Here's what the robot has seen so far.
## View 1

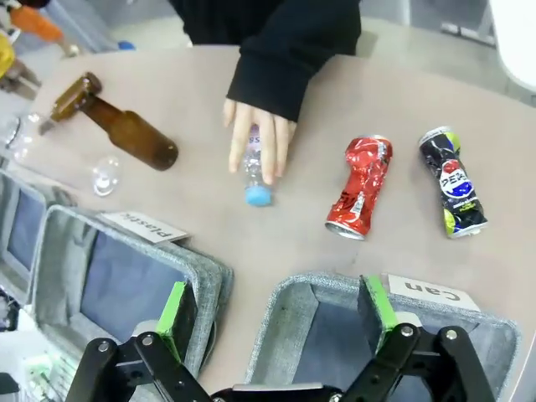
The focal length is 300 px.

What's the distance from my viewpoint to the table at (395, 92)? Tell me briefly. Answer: Looks like 39.5cm.
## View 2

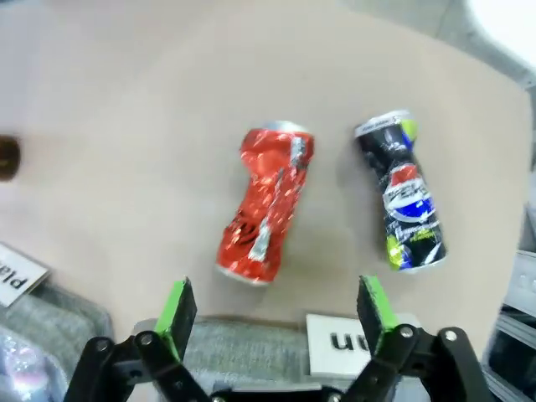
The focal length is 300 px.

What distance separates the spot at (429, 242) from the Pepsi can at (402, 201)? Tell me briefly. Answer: They're about 4.1cm apart.
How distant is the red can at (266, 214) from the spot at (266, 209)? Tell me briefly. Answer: Somewhere around 0.5cm.
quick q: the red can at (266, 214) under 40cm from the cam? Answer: Yes.
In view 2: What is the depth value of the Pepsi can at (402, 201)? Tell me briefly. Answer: Maybe 23.1cm.
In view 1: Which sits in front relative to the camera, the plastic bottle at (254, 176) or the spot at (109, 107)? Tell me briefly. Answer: Pretty sure it's the spot at (109, 107).
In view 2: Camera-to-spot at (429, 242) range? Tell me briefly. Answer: Somewhere near 22.3cm.
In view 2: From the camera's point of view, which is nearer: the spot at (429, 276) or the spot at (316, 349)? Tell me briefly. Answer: The spot at (316, 349) is nearer.
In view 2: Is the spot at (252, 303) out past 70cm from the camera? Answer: No.
